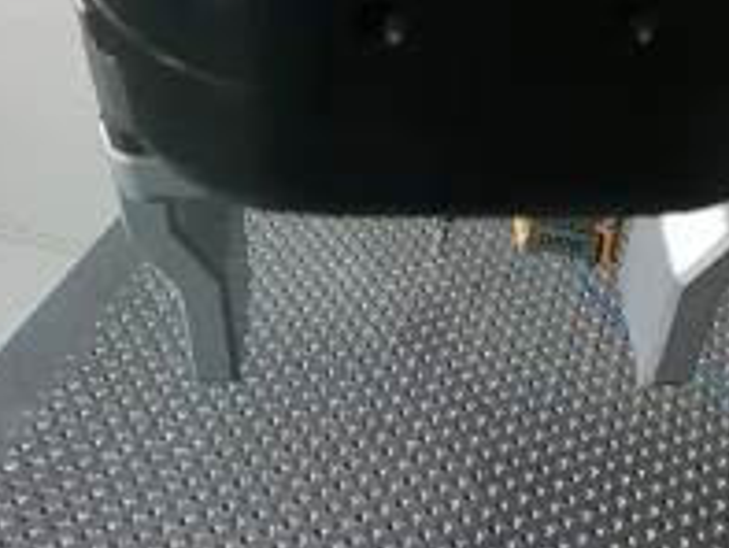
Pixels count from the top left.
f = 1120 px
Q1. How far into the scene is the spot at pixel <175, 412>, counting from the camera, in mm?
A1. Its depth is about 749 mm.

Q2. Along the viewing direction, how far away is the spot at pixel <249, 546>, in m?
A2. It's 0.664 m away.

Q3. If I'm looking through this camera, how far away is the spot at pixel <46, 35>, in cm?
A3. It's roughly 173.7 cm from the lens.

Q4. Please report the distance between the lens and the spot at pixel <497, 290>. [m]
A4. Maybe 0.885 m.

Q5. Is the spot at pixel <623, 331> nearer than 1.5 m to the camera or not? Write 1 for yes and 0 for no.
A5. 1

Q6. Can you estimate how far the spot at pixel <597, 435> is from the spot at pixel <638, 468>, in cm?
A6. Somewhere around 3.7 cm.

